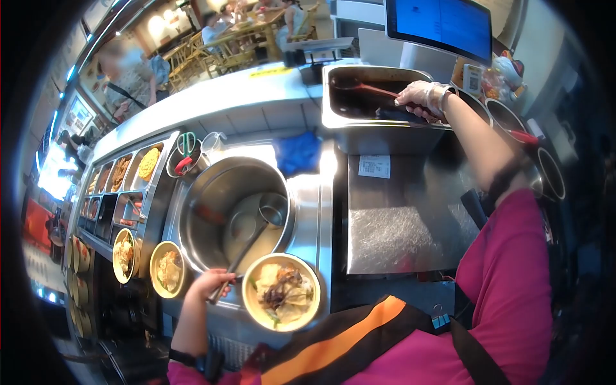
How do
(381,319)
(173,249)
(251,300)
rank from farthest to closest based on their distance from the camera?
(173,249), (251,300), (381,319)

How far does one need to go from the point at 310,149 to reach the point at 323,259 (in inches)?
13.57

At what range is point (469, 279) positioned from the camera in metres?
0.209

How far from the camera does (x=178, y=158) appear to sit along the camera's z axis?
0.612 meters

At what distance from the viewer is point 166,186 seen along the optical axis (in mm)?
633

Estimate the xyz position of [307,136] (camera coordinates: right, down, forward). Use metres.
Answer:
(-0.043, -0.230, 0.654)

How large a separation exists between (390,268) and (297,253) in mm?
260

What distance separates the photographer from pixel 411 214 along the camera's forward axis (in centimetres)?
41.7

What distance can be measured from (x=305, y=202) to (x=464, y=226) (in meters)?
0.444

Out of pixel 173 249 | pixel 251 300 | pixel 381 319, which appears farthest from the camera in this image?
pixel 173 249

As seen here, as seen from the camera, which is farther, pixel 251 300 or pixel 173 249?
pixel 173 249

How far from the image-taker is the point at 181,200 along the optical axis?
0.634 meters

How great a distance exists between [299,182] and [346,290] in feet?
2.639

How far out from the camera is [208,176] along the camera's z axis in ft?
2.137

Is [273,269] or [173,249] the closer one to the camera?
[273,269]

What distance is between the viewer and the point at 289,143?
0.642 meters

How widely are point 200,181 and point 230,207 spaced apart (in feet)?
0.675

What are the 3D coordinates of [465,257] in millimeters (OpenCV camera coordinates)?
(213, 79, 221)

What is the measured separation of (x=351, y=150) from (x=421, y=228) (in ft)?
0.839

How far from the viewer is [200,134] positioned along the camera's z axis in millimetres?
690

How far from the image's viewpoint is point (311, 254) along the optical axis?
20.63 inches

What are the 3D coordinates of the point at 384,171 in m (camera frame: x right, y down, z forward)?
(0.160, -0.079, 0.463)

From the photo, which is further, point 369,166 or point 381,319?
point 369,166
